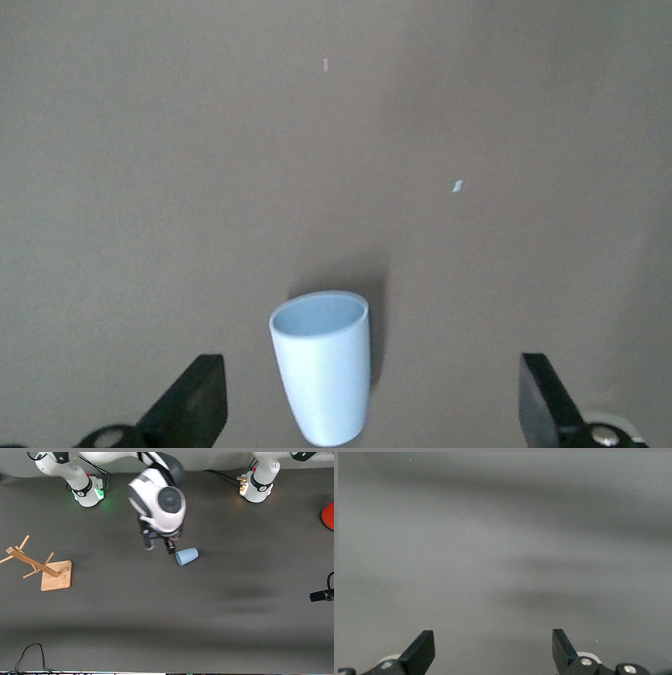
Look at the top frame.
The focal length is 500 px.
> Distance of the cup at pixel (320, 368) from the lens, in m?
Roughly 0.388 m
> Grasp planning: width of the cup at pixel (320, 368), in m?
Roughly 0.076 m
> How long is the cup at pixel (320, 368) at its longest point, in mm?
Roughly 131 mm
